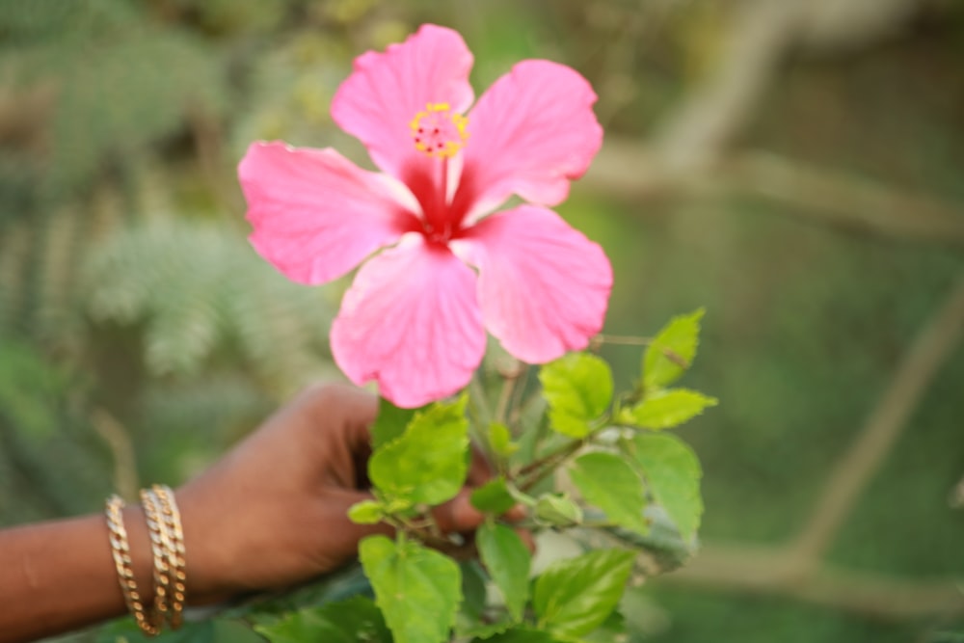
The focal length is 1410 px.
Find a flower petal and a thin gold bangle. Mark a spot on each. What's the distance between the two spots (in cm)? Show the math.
Flower petal: pixel (317, 211), depth ≈ 49.7 cm
Thin gold bangle: pixel (173, 552), depth ≈ 57.9 cm
Gap in the image plane ≈ 15.1 cm
Depth gap = 57.9 − 49.7 = 8.2 cm
Straight-line distance = √(gap in the image plane² + depth gap²) = √(15.1² + 8.2²) = 17.2 cm
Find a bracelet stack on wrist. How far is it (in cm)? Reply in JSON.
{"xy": [161, 556], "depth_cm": 57.9}
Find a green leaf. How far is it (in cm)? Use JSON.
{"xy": [672, 477], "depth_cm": 51.0}
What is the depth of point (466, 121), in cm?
51.7
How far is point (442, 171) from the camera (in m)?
0.528
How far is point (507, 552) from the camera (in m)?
0.517
